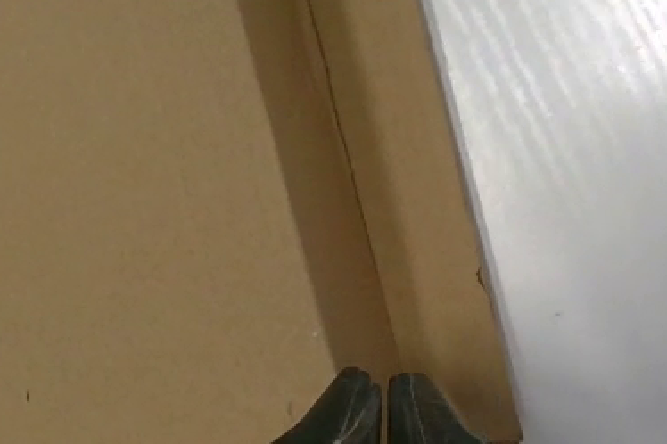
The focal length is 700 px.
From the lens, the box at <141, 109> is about 6 in away.
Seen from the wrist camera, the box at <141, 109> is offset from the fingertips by 2 in to the left.
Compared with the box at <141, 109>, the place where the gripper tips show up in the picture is lower.
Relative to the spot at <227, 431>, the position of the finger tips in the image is higher.
